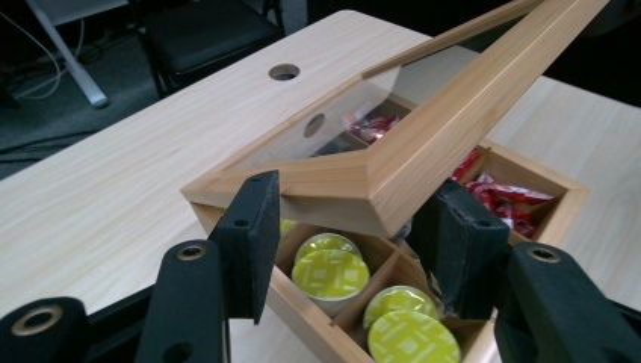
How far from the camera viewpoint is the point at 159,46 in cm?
101.6

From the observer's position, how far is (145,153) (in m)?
0.410

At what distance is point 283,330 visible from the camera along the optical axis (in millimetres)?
269

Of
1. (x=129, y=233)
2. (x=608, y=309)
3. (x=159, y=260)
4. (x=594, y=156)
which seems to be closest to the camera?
(x=608, y=309)

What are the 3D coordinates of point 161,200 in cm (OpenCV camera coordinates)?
(-17.6, 2.1, 36.0)

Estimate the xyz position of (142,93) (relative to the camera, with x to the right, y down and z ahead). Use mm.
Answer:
(-864, -431, 1586)

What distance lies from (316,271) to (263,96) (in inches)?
12.74

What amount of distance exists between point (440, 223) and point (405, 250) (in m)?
0.155

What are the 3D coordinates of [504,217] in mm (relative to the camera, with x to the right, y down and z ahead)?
(157, 30, 279)

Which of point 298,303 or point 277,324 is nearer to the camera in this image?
point 298,303

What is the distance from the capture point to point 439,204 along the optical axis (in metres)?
0.085

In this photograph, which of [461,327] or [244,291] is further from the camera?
[461,327]

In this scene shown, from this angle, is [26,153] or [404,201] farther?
[26,153]

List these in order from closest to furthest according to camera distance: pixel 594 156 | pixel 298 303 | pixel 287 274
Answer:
pixel 298 303 → pixel 287 274 → pixel 594 156

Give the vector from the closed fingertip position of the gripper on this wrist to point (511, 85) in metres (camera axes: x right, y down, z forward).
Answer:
(0.063, -0.044, 0.010)

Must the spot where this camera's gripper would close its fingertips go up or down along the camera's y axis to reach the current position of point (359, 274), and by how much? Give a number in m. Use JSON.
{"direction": "down", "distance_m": 0.057}

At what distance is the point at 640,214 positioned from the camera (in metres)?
0.329

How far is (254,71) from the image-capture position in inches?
20.69

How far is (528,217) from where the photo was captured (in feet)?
0.957

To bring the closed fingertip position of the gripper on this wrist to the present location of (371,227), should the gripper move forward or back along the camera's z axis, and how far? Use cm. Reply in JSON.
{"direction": "back", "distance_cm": 2.4}

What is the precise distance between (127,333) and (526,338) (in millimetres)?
76

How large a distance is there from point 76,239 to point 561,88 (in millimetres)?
638

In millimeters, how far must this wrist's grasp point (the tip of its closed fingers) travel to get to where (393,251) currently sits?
133

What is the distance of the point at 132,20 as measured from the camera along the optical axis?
78.04 inches

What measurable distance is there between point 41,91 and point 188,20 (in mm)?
1067

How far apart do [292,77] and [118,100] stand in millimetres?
1390

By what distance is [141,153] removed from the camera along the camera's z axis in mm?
410
